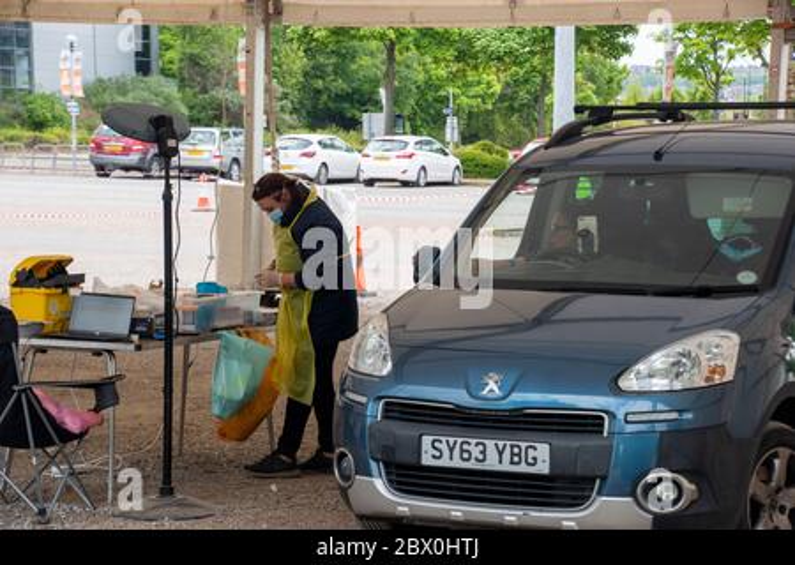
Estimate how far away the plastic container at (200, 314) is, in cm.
804.7
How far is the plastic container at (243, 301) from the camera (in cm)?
850.0
